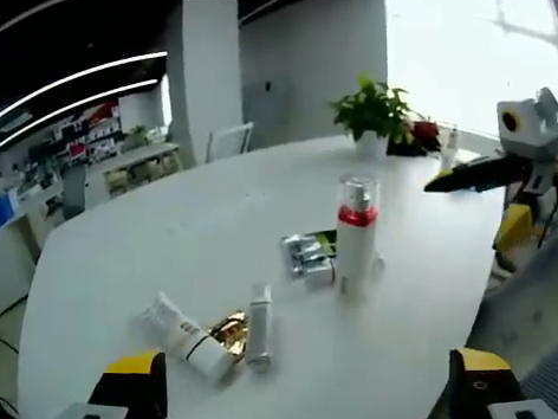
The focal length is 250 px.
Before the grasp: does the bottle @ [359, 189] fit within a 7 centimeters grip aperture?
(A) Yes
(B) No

(A) Yes

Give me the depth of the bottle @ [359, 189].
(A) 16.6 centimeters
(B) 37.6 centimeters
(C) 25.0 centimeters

(C) 25.0 centimeters

